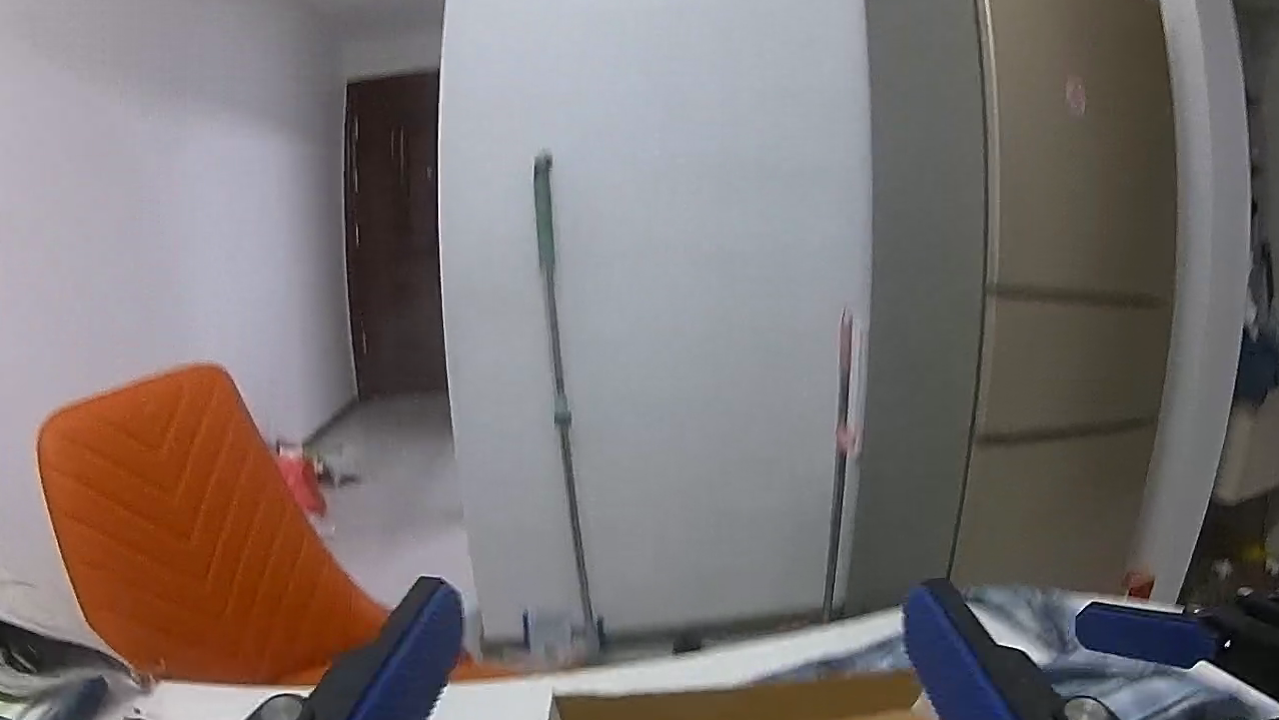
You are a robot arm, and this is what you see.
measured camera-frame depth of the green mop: 58.1 inches
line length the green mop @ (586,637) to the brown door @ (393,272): 117.5 inches
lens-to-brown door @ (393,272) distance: 138.9 inches
